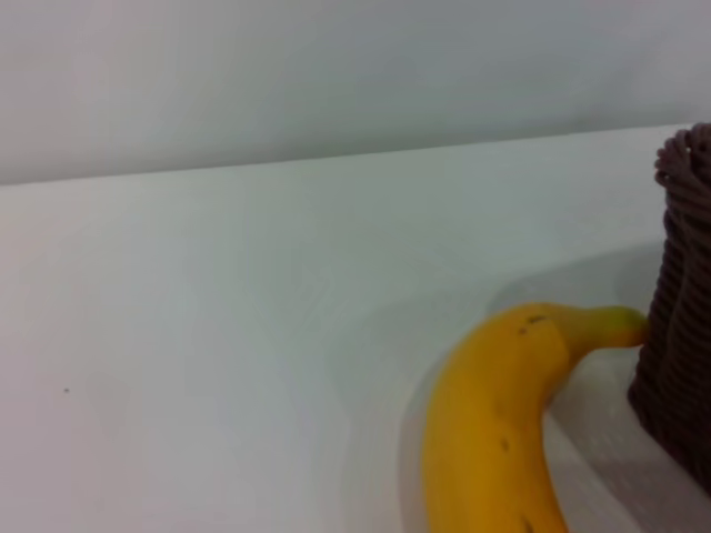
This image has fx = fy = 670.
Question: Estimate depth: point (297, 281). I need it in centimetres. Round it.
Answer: 30 centimetres.

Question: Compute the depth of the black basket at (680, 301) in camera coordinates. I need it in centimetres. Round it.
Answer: 21 centimetres.

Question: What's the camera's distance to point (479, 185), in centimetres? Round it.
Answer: 38 centimetres.

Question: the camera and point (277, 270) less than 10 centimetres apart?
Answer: No.

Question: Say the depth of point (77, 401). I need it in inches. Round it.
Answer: 9 inches.

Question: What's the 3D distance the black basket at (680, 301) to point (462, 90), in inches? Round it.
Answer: 9 inches.

